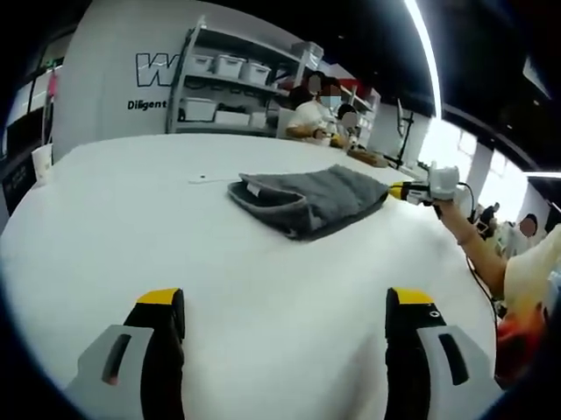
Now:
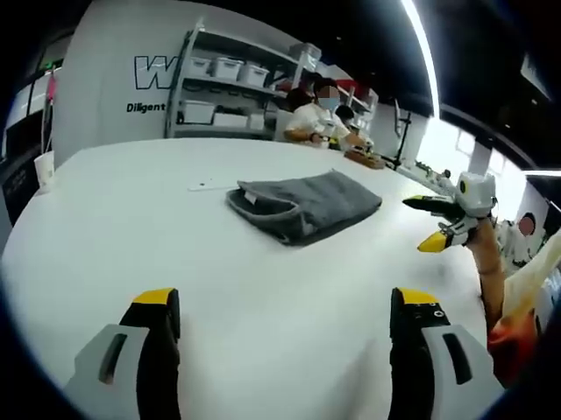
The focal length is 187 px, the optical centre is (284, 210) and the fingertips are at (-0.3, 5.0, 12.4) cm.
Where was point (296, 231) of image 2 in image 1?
[303, 225]
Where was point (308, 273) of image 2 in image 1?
[317, 269]
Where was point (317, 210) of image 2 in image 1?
[324, 203]
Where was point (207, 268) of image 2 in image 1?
[207, 263]
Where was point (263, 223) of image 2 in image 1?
[267, 216]
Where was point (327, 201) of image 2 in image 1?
[333, 195]
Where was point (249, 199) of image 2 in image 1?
[252, 191]
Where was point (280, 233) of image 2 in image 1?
[286, 226]
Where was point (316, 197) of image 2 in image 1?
[322, 190]
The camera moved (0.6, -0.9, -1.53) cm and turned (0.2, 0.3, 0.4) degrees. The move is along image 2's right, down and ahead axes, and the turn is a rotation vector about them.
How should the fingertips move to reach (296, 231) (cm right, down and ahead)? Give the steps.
In image 1: (303, 225)
Lens distortion: small
With the camera's turn undone = (303, 225) rotated by (-0.2, -0.3, -0.4) degrees = (302, 226)
Disparity in x = 302 - 296 = 6 px, too small to triangulate
Estimated depth ≈ 23.4 cm
Right of the camera = (x - centre x) · depth / focal length = (296 - 284) · 23.4 / 187 = 1.5 cm
Down from the camera = (y - centre y) · depth / focal length = (231 - 210) · 23.4 / 187 = 2.6 cm
Offset = (right, down, depth) - fingertips = (1.5, 2.6, 23.4) - (-0.3, 5.0, 12.4) = (1.8, -2.4, 11.0) cm
Between the fingers? no
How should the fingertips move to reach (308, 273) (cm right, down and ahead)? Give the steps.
In image 1: (317, 269)
Lens distortion: small
With the camera's turn undone = (317, 269) rotated by (-0.2, -0.3, -0.4) degrees = (316, 269)
Disparity in x = 316 - 308 = 8 px, too small to triangulate
Estimated depth ≈ 20.0 cm
Right of the camera ≈ 2.8 cm
Down from the camera ≈ 7.1 cm
Offset = (right, down, depth) - fingertips = (2.8, 7.1, 20.0) - (-0.3, 5.0, 12.4) = (3.1, 2.1, 7.6) cm
Between the fingers? no
